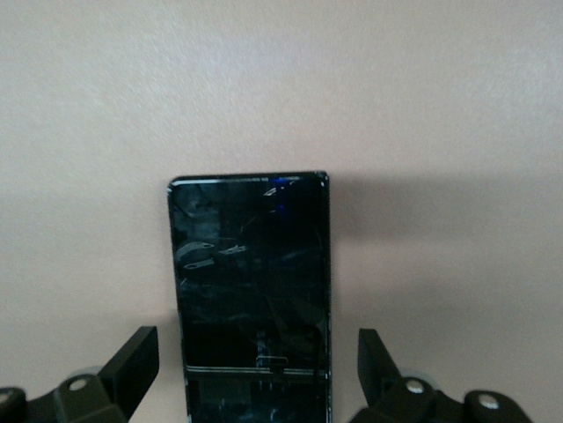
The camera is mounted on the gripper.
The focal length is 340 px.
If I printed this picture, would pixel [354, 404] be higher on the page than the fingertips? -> no
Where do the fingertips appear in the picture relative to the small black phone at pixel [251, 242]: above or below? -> below
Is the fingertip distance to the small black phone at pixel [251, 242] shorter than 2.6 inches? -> yes
